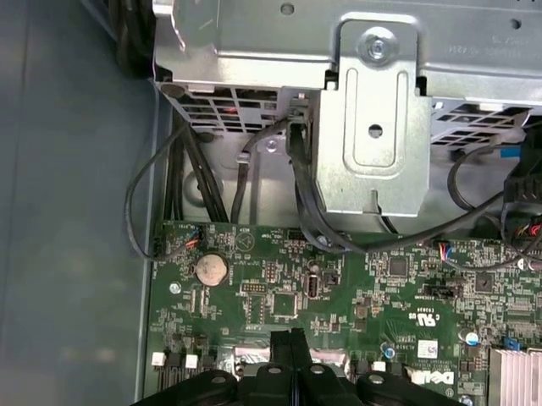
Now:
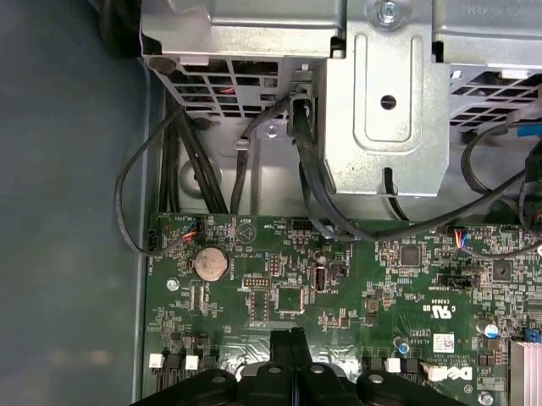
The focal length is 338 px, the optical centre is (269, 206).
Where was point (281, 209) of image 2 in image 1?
[278, 219]
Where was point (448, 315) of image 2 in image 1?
[432, 323]
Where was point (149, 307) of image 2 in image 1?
[152, 309]
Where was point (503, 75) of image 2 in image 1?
[481, 107]
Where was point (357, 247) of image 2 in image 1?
[349, 257]
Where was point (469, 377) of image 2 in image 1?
[451, 381]
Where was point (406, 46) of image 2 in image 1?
[393, 80]
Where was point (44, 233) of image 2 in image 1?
[64, 243]
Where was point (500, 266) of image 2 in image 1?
[482, 277]
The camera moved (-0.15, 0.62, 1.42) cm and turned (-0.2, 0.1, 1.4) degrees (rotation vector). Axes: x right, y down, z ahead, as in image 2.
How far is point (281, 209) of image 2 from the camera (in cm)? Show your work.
Match in image 1: (278, 219)
Lens distortion: small
Corrected for the turn = (278, 219) rotated by (0.2, -0.1, -1.4) degrees = (278, 218)
Disparity in y = 218 − 209 = 9 px, too small to triangulate
Estimated depth ≈ 22.2 cm
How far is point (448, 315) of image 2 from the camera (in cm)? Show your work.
Match in image 1: (432, 323)
Lens distortion: small
Corrected for the turn = (432, 323) rotated by (0.2, -0.1, -1.4) degrees = (434, 318)
Disparity in x = 434 − 448 = -14 px
Pixels from centre = 434 − 269 = 165 px
Depth = (focal length × move right − pixels from centre × move ahead) / disparity = (338 × (-0.15) − 165 × 1.42) / (-14) = (-50.7 − 234.3) / (-14) = -285 / (-14) = 20.4 cm
